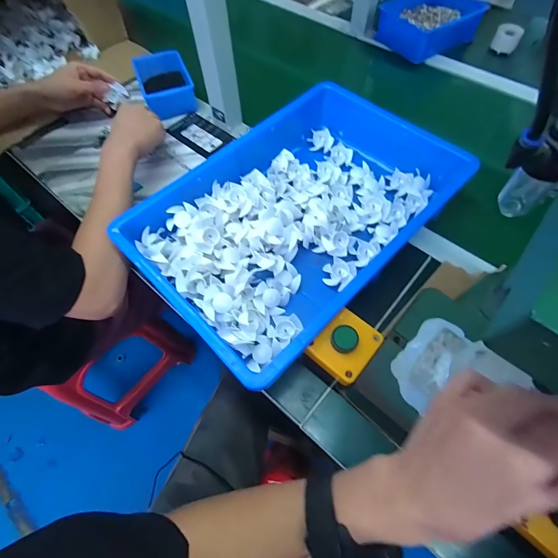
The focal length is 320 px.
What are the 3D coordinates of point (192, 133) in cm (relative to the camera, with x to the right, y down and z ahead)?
(-16.3, -27.6, 60.8)

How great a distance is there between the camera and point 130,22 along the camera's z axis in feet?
4.412

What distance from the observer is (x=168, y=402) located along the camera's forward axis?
113.4 centimetres

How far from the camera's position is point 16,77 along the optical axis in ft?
2.177

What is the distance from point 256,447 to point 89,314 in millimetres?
360

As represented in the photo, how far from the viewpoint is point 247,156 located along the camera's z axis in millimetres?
501

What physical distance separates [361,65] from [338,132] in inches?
17.69

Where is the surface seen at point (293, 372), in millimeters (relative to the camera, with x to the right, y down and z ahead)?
(18, 115, 394)

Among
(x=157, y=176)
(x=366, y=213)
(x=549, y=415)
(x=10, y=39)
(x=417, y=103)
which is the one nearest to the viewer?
(x=549, y=415)

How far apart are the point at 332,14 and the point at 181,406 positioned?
126.3cm

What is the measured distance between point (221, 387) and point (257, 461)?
0.459ft

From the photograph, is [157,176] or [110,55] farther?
[110,55]

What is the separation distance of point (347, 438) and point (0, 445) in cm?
123.5

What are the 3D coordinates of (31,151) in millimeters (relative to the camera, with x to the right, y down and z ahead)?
(-465, -240, 603)

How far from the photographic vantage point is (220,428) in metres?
0.539

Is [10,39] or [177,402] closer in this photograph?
[10,39]

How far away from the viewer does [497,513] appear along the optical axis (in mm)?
196

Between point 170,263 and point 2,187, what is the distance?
2.728 ft

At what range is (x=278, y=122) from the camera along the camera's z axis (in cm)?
50.8

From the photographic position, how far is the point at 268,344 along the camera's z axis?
394 millimetres

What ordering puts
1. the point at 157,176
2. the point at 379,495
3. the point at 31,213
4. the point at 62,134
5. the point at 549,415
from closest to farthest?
the point at 549,415, the point at 379,495, the point at 157,176, the point at 62,134, the point at 31,213

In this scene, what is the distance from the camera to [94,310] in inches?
16.60

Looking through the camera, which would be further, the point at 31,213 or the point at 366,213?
the point at 31,213
